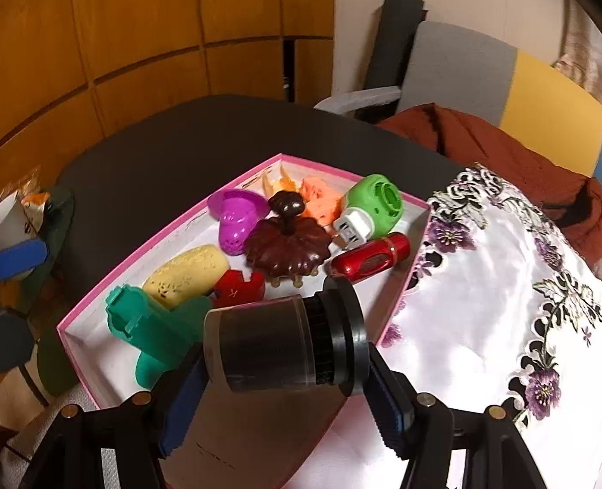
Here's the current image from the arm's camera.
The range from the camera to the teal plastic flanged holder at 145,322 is 4.4in.
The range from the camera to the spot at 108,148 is 18.5in.
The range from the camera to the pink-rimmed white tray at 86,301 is 6.1in.
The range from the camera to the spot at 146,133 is 19.4in.
